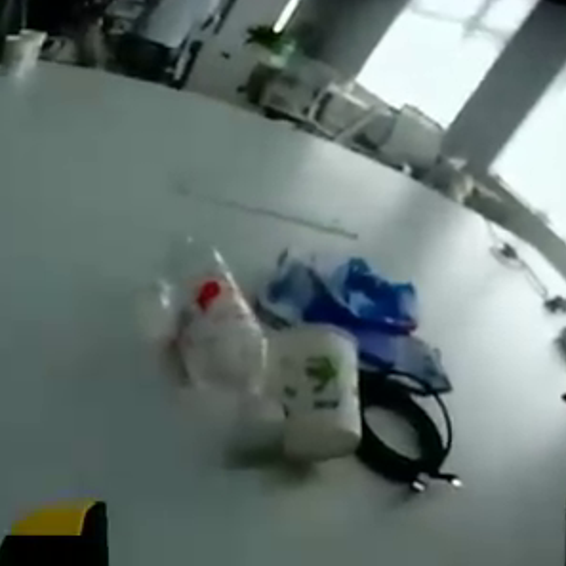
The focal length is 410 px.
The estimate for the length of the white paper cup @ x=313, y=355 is 96 mm.
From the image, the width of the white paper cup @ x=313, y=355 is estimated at 52 mm.
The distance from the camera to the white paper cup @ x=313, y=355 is 278 mm.
